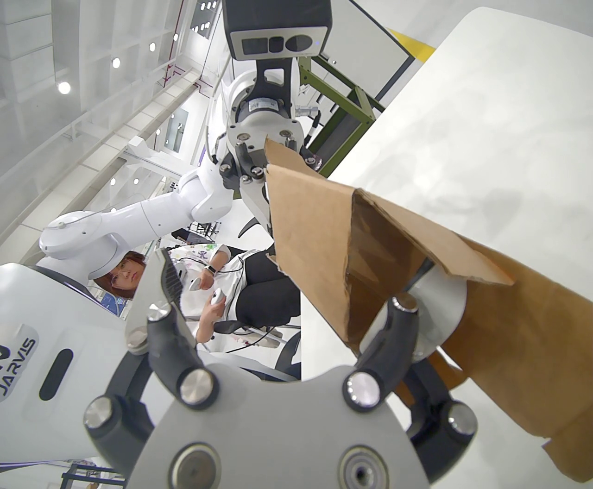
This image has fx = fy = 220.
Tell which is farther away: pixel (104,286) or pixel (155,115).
pixel (155,115)
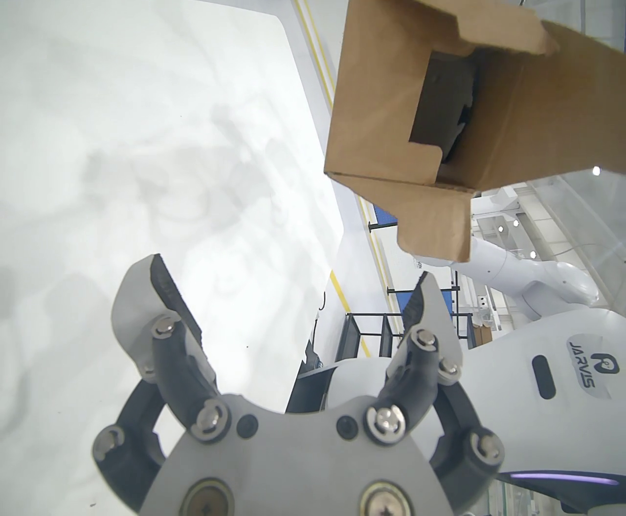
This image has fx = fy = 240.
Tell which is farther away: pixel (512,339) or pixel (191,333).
pixel (512,339)
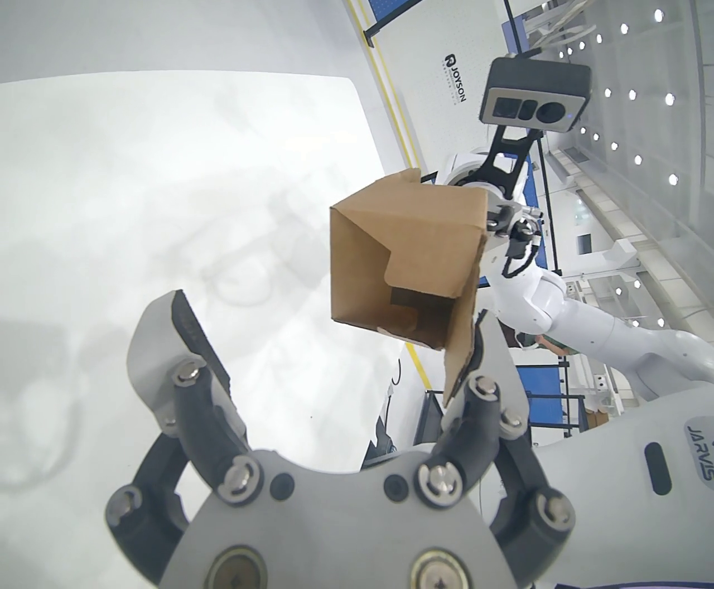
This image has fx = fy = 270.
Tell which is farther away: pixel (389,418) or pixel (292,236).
pixel (389,418)
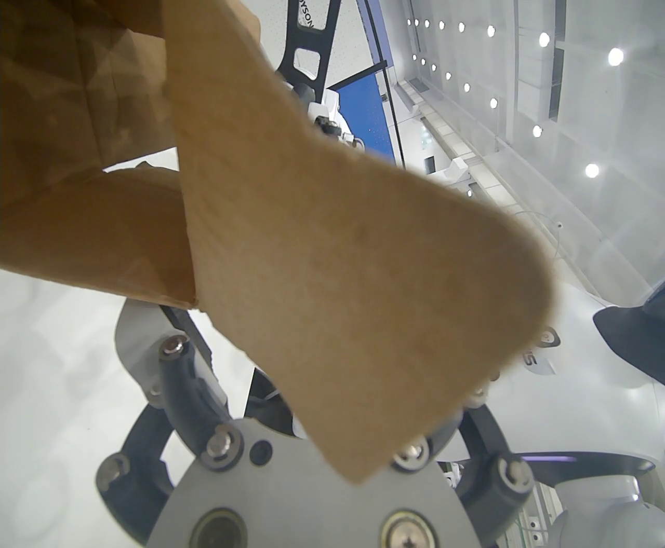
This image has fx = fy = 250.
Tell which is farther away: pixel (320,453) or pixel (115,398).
pixel (115,398)
